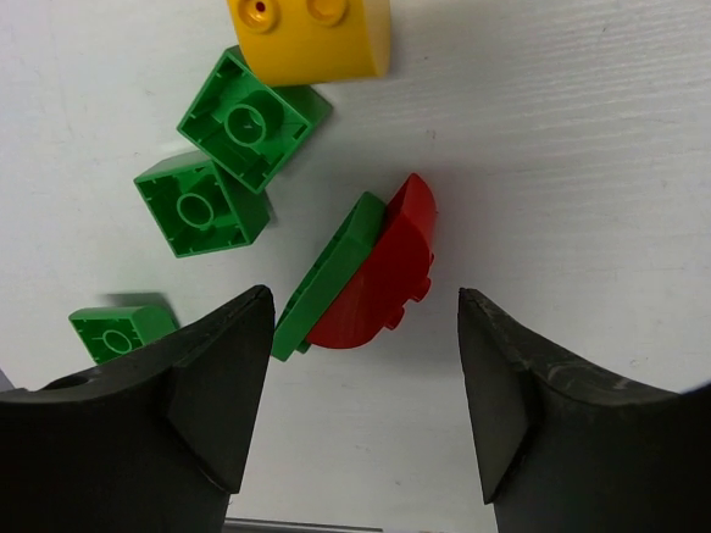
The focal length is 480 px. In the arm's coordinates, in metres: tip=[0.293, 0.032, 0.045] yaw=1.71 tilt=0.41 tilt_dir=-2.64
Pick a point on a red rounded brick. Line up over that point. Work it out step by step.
Red rounded brick: pixel (388, 267)
Spot straight below the gripper: (367, 286)
Offset right in the image ≈ 0.007 m
Offset up in the image ≈ 0.008 m
Image right, in the arm's axes = (cos(yaw), sin(yaw)) = (cos(1.71), sin(1.71)) = (-0.139, 0.990)
Image up, in the arm's axes = (-sin(yaw), cos(yaw)) = (-0.990, -0.139)
Move = offset right · image right + offset up · image up = 0.007 · (-0.139, 0.990) + 0.008 · (-0.990, -0.139) = (-0.009, 0.006) m
New position = tip + move = (0.293, 0.032) + (-0.009, 0.006) = (0.284, 0.038) m
Length of the move = √((-0.009)² + 0.006²) = 0.011 m
Lined up before the move (within 0.02 m)? 0.011 < 0.02, so yes
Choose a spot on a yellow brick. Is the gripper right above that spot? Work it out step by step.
Yellow brick: pixel (311, 9)
Spot straight below the gripper: (367, 286)
Offset right in the image ≈ -0.009 m
Offset up in the image ≈ 0.081 m
Image right, in the arm's axes = (cos(yaw), sin(yaw)) = (cos(1.71), sin(1.71)) = (-0.139, 0.990)
Image up, in the arm's axes = (-sin(yaw), cos(yaw)) = (-0.990, -0.139)
Move = offset right · image right + offset up · image up = -0.009 · (-0.139, 0.990) + 0.081 · (-0.990, -0.139) = (-0.079, -0.020) m
New position = tip + move = (0.293, 0.032) + (-0.079, -0.020) = (0.214, 0.012) m
Length of the move = √((-0.079)² + (-0.020)²) = 0.081 m
Lined up (within 0.02 m)? 0.081 ≥ 0.02, so no
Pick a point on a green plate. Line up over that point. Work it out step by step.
Green plate: pixel (327, 275)
Spot straight below the gripper: (367, 286)
Offset right in the image ≈ -0.013 m
Offset up in the image ≈ 0.003 m
Image right, in the arm's axes = (cos(yaw), sin(yaw)) = (cos(1.71), sin(1.71)) = (-0.139, 0.990)
Image up, in the arm's axes = (-sin(yaw), cos(yaw)) = (-0.990, -0.139)
Move = offset right · image right + offset up · image up = -0.013 · (-0.139, 0.990) + 0.003 · (-0.990, -0.139) = (-0.001, -0.013) m
New position = tip + move = (0.293, 0.032) + (-0.001, -0.013) = (0.292, 0.019) m
Length of the move = √((-0.001)² + (-0.013)²) = 0.013 m
Lined up before the move (within 0.02 m)? 0.013 < 0.02, so yes
